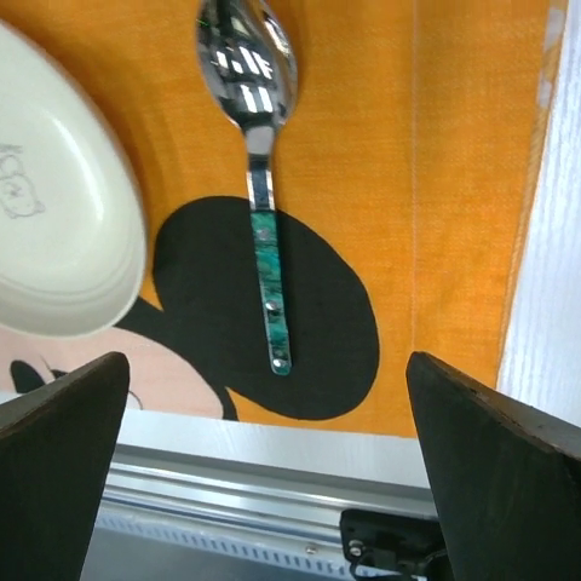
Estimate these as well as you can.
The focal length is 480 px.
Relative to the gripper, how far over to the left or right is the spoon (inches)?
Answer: left by 0.3 inches
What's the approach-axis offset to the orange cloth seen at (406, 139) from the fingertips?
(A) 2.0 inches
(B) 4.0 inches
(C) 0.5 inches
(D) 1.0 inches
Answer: B
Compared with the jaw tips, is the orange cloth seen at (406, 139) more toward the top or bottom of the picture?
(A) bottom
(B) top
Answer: B
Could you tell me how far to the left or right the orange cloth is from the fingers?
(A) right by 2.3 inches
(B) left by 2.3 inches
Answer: A
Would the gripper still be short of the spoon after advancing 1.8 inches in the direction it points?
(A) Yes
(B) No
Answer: A
